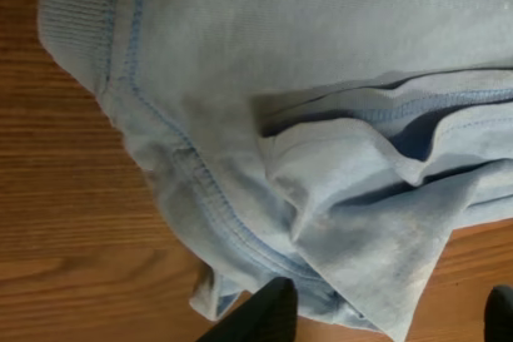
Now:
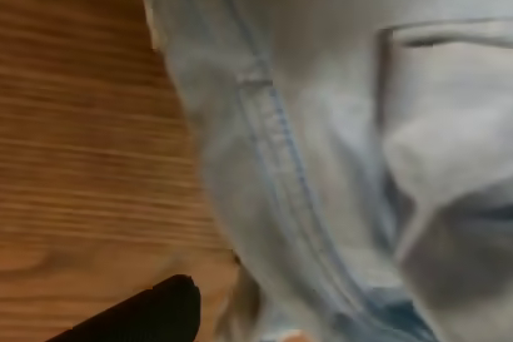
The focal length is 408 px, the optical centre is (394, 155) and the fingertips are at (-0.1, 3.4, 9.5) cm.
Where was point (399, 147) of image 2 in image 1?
[278, 180]
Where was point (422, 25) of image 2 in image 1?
[280, 111]
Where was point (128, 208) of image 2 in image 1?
[114, 223]
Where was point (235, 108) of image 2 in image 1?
[175, 166]
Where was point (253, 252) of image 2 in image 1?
[202, 249]
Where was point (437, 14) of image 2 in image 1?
[289, 101]
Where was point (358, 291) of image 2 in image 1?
[282, 257]
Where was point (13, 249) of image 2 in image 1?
[38, 260]
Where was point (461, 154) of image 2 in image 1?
[321, 175]
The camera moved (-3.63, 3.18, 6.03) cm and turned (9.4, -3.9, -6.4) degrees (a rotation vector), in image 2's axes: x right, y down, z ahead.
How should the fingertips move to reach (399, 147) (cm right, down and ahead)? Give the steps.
In image 1: (278, 180)
Lens distortion: small
Corrected for the turn = (278, 180) rotated by (-9.4, 3.9, 6.4) degrees = (300, 236)
Shift in x = 300 - 399 = -99 px
Pixels from centre = 300 - 394 = -94 px
Depth = (focal length * move right - pixels from centre * move ahead) / shift = (408 * (-3.63) - (-94) * 6.03) / (-99) = (-1481.04 - (-566.82)) / (-99) = -914.22 / (-99) = 9.2 cm
Right of the camera = (x - centre x) * depth / focal length = (399 - 394) * 9.2 / 408 = 0.1 cm
Down from the camera = (y - centre y) * depth / focal length = (147 - 155) * 9.2 / 408 = -0.2 cm
Offset = (right, down, depth) - fingertips = (0.1, -0.2, 9.2) - (-0.1, 3.4, 9.5) = (0.2, -3.6, -0.3) cm
Would the fingertips close on that exact spot? no
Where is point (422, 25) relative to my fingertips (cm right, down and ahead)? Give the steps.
In image 1: (280, 111)
Lens distortion: small
Corrected for the turn = (280, 111) rotated by (-9.4, 3.9, 6.4) degrees = (312, 168)
Shift in y = 168 - 25 = 143 px
Pixels from centre = 168 - 155 = 13 px
Depth = (focal length * move down - pixels from centre * move ahead) / shift = (408 * 3.18 - 13 * 6.03) / 143 = (1297.44 - 78.39) / 143 = 1219.05 / 143 = 8.5 cm
Right of the camera = (x - centre x) * depth / focal length = (422 - 394) * 8.5 / 408 = 0.6 cm
Down from the camera = (y - centre y) * depth / focal length = (25 - 155) * 8.5 / 408 = -2.7 cm
Offset = (right, down, depth) - fingertips = (0.6, -2.7, 8.5) - (-0.1, 3.4, 9.5) = (0.7, -6.1, -1.0) cm
Would the fingertips close on that exact spot? no
